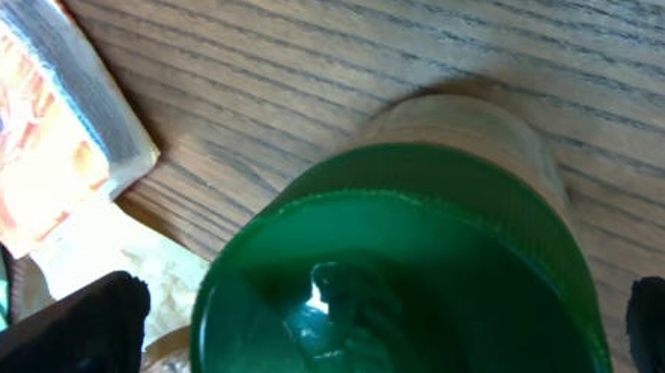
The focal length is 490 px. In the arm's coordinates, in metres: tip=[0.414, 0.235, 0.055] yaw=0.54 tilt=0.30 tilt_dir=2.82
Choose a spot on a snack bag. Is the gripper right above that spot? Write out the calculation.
Snack bag: pixel (32, 128)
Where the gripper would land: (396, 300)
Error right in the picture ≈ -0.120 m
Error up in the picture ≈ 0.022 m
Picture right, in the arm's axes = (cos(yaw), sin(yaw)) = (cos(0.54), sin(0.54)) = (0.858, 0.514)
Picture up, in the arm's axes = (-sin(yaw), cos(yaw)) = (-0.514, 0.858)
Move = error right × picture right + error up × picture up = -0.120 × (0.858, 0.514) + 0.022 × (-0.514, 0.858) = (-0.114, -0.043) m
Goal = tip + move = (0.414, 0.235) + (-0.114, -0.043) = (0.300, 0.192) m
Distance to move = √((-0.114)² + (-0.043)²) = 0.122 m
Lined up (within 0.02 m)? 0.122 ≥ 0.02, so no
